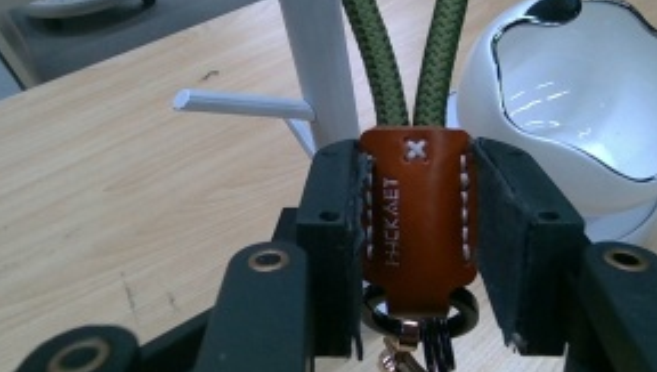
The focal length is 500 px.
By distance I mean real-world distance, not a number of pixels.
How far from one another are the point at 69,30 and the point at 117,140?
160.0 cm

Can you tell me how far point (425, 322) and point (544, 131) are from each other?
25.1cm

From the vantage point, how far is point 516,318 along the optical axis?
0.261 ft

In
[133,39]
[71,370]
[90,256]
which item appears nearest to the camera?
[71,370]

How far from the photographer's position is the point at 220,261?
1.034 ft

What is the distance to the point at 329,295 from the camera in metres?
0.08

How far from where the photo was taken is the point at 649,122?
0.27 meters

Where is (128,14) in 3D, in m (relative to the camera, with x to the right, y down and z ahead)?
(-0.704, -0.609, 1.774)

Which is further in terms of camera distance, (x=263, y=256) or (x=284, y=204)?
(x=284, y=204)

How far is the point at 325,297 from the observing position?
79 mm

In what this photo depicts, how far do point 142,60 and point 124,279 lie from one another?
0.26m

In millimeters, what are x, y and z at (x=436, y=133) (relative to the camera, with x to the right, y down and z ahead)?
(21, -10, 93)

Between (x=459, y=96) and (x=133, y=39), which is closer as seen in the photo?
(x=459, y=96)

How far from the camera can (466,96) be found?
0.870ft

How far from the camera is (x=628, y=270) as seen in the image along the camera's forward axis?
0.07 m

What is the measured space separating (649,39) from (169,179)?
0.33m

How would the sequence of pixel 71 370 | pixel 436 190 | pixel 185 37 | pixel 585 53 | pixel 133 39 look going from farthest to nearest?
pixel 133 39
pixel 185 37
pixel 585 53
pixel 436 190
pixel 71 370

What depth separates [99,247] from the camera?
336 millimetres

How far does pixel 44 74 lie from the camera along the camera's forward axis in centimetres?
156.6

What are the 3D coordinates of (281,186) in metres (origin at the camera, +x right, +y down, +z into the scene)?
(-0.032, -0.001, 0.352)

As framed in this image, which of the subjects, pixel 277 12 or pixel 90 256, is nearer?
pixel 90 256

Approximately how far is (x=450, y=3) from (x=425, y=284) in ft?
0.18

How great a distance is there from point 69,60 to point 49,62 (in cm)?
6.7
